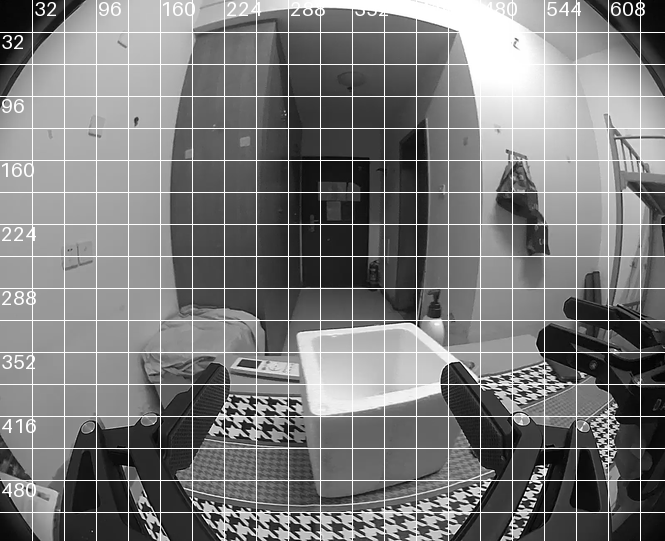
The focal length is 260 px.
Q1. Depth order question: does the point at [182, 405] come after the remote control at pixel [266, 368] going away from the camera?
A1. No.

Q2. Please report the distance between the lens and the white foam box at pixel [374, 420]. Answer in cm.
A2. I'd estimate 20.3 cm.

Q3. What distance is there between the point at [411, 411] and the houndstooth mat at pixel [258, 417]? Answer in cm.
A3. Estimated: 28.6 cm.

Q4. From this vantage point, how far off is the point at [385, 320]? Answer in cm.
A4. 270.9 cm, roughly.

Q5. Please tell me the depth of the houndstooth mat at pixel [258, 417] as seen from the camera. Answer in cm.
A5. It's 38.5 cm away.

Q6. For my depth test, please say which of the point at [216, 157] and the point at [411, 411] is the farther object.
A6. I think the point at [216, 157].

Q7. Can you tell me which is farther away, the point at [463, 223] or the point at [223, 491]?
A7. The point at [463, 223] is further away.

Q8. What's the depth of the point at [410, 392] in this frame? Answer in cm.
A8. I'd estimate 21.7 cm.

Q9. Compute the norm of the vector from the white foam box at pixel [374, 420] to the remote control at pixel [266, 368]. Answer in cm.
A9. Straight line: 35.5 cm.

